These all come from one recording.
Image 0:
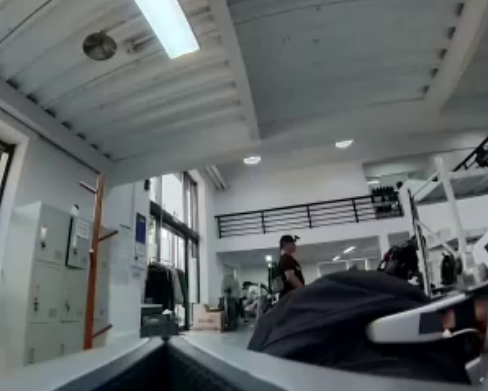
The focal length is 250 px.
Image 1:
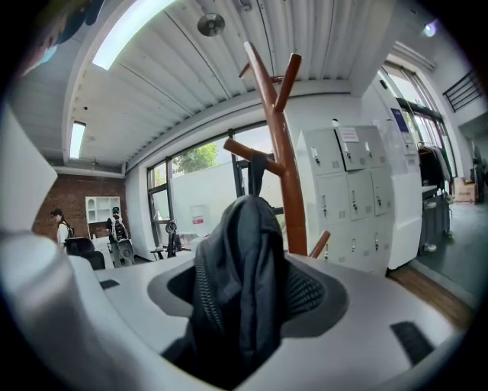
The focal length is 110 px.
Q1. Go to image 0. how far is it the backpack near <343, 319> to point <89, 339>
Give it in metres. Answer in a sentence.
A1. The Euclidean distance from the backpack near <343, 319> to point <89, 339> measures 0.9 m.

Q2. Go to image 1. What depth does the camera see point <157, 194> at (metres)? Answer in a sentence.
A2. Relative to the camera, point <157, 194> sits at a depth of 2.6 m.

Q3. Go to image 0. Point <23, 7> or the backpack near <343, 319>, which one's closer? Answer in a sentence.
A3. In the comparison between the backpack near <343, 319> and point <23, 7>, the closer to the camera is the backpack near <343, 319>.

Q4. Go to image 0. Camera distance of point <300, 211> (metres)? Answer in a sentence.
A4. Relative to the camera, point <300, 211> sits at a depth of 5.2 m.

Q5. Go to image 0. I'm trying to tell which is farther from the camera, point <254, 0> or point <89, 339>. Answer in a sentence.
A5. Between point <254, 0> and point <89, 339>, the greater distance from the camera belongs to point <254, 0>.

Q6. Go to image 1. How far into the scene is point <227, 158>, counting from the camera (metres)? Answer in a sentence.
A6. The distance from the camera to point <227, 158> comes out to 2.0 m.

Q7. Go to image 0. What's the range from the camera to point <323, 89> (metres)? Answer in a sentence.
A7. In camera coordinates, point <323, 89> has a depth of 2.4 m.

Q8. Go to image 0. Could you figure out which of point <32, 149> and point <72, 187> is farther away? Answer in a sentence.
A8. For point <32, 149> versus point <72, 187>, the deeper object is point <72, 187>.

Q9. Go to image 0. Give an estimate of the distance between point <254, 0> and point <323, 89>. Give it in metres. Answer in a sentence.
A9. Going straight from point <254, 0> to point <323, 89> covers 1.1 m.

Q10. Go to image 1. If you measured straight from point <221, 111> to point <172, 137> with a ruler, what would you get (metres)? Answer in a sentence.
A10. A string stretched from point <221, 111> to point <172, 137> would measure 1.1 m.

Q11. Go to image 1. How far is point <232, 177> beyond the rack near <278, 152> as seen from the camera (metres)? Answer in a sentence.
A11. The depth offset of point <232, 177> relative to the rack near <278, 152> is 1.7 m.

